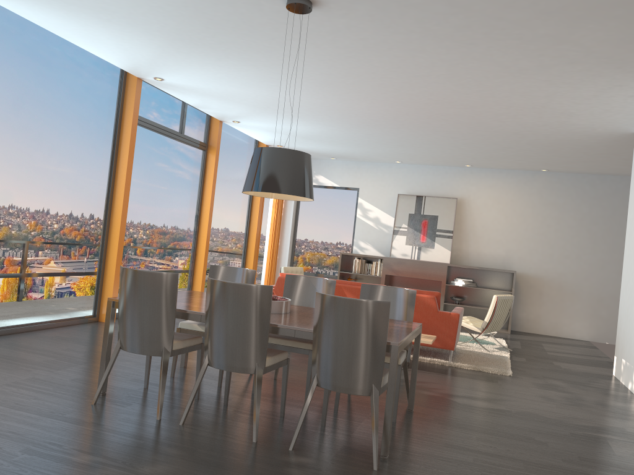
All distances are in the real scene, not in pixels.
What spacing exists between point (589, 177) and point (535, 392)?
630 centimetres

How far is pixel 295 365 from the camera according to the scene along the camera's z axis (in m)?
5.66

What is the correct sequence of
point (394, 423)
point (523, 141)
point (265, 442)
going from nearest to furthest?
point (265, 442) < point (394, 423) < point (523, 141)

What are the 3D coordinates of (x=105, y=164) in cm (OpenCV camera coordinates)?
(-265, -86, 688)

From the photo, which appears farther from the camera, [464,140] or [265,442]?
[464,140]

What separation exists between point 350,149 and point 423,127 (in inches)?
104

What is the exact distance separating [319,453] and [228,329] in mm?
936

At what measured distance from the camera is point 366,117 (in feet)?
25.7

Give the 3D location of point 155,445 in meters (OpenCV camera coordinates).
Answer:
(-0.93, 1.24, 3.18)

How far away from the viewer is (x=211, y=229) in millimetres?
9582

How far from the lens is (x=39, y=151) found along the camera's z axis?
19.3 ft

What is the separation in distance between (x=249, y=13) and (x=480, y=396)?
13.2 ft

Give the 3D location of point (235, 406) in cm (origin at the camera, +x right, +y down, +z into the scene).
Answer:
(-61, 129, 409)

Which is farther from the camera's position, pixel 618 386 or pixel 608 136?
pixel 608 136

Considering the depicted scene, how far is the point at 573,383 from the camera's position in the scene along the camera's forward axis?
20.5 ft

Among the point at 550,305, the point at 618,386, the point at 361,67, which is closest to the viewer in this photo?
the point at 361,67

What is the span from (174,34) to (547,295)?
8.42 metres

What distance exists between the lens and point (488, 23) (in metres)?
4.35

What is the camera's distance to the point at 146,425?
11.5 feet

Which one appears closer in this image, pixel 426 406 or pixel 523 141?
pixel 426 406

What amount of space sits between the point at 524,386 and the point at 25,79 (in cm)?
608

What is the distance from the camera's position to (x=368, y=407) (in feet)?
14.5

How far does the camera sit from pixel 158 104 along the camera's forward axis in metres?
7.81
